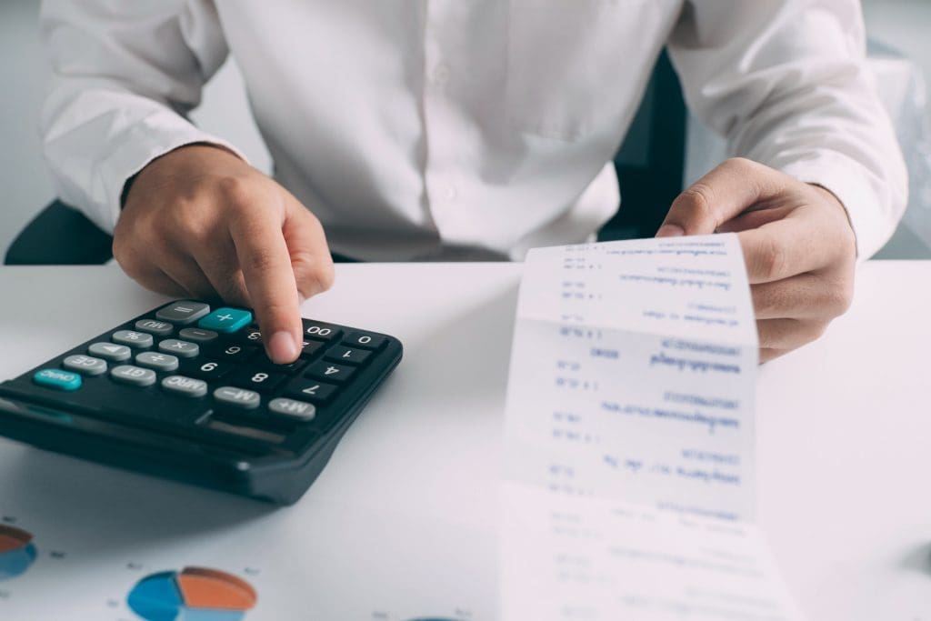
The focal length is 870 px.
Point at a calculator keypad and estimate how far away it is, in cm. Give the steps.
Position in the image: (223, 362)
Edges: (35, 376), (367, 365)
Size in the image = √((367 - 35)² + (376 - 365)²) = 332 px
Physical size ≈ 15.0 cm
Distance = focal length × physical size / size in the image = 870 × 15.0 / 332 = 39.3 cm
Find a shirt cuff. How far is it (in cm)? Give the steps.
Position in the image: (144, 154)
Edges: (89, 214), (190, 122)
Size in the image = √((190 - 89)² + (214 - 122)²) = 137 px
Physical size ≈ 8.9 cm
Distance = focal length × physical size / size in the image = 870 × 8.9 / 137 = 56.5 cm
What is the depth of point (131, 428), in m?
0.35
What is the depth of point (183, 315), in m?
0.43
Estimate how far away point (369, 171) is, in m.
0.71
